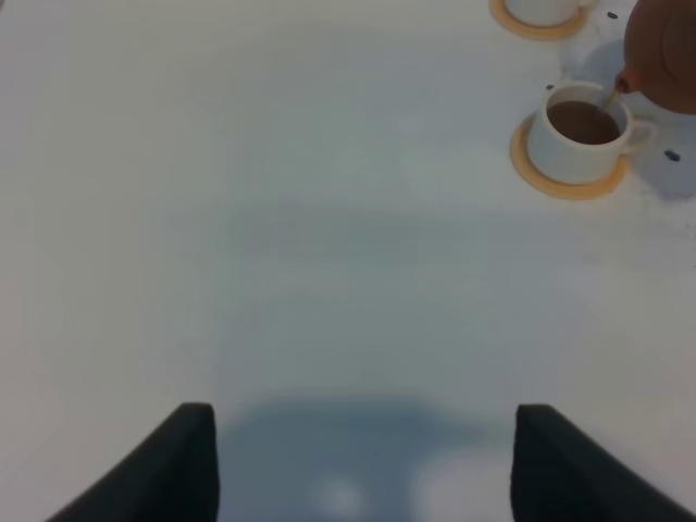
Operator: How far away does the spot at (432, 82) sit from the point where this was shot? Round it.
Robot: About 45 cm.
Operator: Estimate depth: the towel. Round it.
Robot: I can't find the towel in this picture.
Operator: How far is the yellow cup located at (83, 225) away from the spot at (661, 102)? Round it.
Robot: There isn't a yellow cup in this view.
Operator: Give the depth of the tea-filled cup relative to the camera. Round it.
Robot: 39 cm or so.
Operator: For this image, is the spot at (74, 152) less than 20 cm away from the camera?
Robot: Nope.
